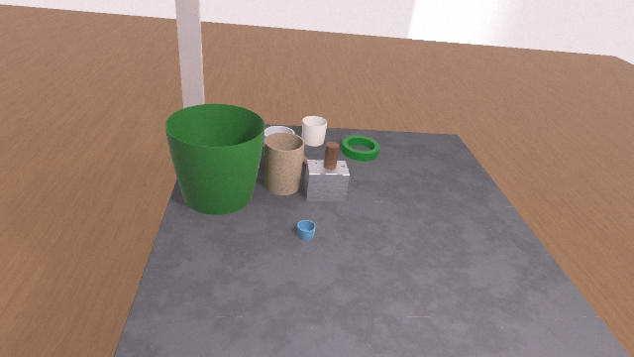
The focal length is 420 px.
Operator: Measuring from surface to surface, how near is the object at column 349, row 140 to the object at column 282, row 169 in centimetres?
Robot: 18.9cm.
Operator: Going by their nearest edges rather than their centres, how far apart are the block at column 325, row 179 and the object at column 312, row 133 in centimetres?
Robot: 19.6cm.
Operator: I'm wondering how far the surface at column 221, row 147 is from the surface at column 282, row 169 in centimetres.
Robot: 18.4cm.
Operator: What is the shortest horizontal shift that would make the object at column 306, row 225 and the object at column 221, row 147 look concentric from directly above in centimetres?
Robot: 22.9cm.
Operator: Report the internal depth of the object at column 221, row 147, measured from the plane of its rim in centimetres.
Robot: 16.8cm.
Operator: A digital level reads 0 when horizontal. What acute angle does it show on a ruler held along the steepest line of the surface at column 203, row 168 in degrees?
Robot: 84 degrees.
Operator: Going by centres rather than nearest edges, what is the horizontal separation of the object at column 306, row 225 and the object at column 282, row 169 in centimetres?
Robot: 18.2cm.
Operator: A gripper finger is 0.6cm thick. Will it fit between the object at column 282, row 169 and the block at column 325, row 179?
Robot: Yes.
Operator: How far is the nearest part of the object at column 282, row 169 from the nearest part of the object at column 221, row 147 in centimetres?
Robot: 1.2cm.
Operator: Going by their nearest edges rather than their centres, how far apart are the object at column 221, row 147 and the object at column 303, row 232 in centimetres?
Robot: 13.0cm.
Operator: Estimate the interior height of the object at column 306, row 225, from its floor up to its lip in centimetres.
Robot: 2.3cm.
